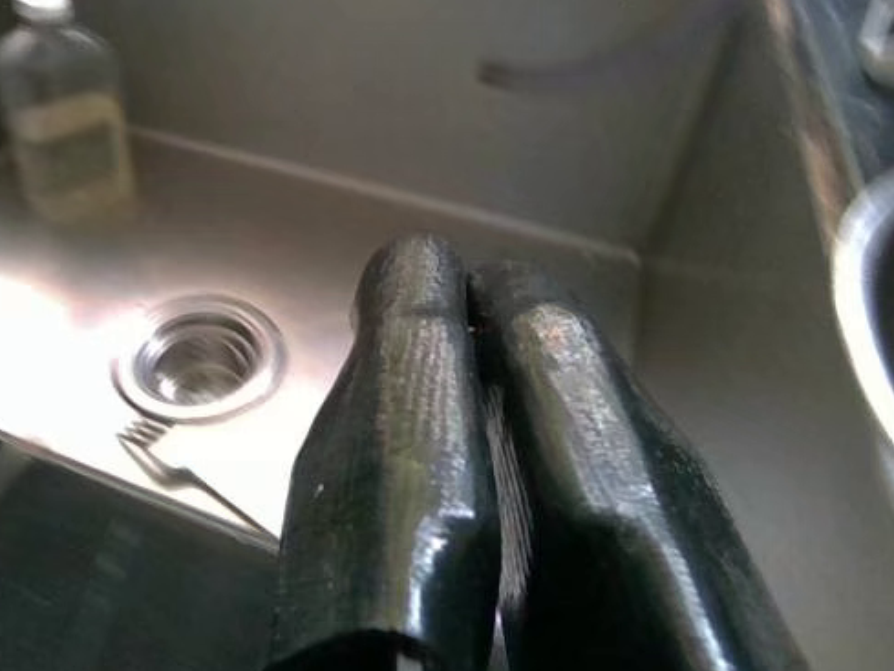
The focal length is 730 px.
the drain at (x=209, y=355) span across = 4.2 inches.
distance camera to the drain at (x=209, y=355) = 18.9 inches.
